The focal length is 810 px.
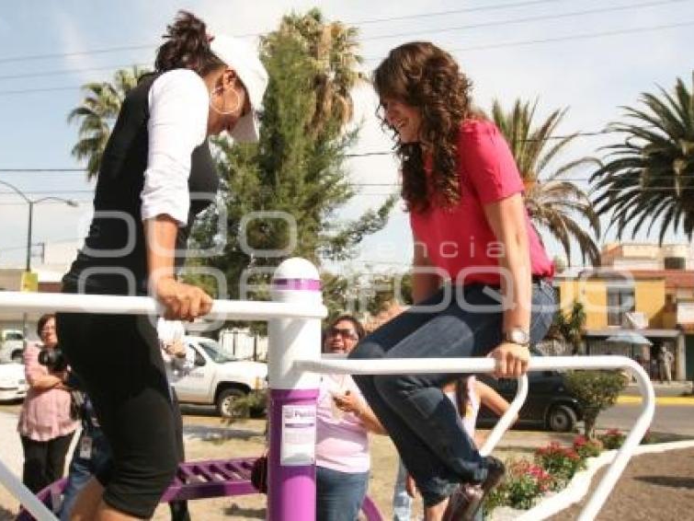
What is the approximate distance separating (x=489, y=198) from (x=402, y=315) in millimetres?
412

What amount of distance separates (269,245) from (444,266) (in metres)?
11.3

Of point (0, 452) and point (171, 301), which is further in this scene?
point (0, 452)

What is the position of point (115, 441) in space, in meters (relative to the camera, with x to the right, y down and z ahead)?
(-0.50, 0.39, 1.75)

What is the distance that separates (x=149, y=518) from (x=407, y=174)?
123 cm

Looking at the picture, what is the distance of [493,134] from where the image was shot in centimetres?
226

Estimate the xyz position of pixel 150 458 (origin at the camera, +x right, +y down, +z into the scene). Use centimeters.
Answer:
(-43, 43, 175)

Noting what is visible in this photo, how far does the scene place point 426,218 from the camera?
2431mm

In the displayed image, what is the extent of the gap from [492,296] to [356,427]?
1.82 meters

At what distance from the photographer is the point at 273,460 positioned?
1.80m

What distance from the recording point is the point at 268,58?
1377 centimetres

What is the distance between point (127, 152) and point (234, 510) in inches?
216

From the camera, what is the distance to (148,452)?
68.8 inches

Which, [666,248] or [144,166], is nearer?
[144,166]

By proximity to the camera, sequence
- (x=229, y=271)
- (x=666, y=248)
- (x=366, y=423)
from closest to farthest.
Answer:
(x=366, y=423)
(x=229, y=271)
(x=666, y=248)

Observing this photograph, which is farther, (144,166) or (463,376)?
(463,376)

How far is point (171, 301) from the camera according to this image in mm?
1562

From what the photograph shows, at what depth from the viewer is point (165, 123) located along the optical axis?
1763 millimetres

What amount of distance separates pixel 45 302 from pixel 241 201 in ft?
39.4

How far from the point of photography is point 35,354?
655cm

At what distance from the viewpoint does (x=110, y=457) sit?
1.85 meters

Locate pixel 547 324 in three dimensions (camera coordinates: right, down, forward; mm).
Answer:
(588, 187, 2372)

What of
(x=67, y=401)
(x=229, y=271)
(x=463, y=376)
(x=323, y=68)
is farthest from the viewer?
(x=323, y=68)
